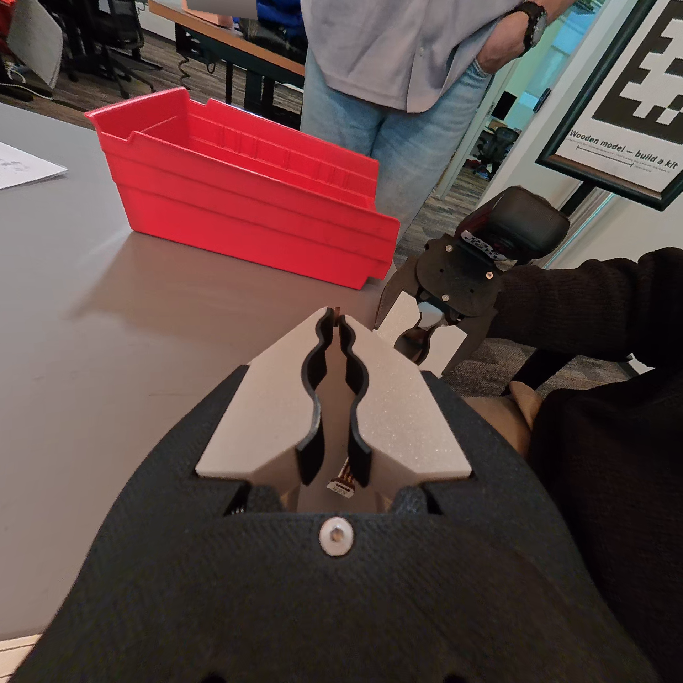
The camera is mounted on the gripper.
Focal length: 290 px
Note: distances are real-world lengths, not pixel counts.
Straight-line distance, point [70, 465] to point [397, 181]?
Around 73.8cm.
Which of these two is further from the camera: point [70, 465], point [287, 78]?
Point [287, 78].
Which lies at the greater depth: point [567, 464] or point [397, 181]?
Point [397, 181].
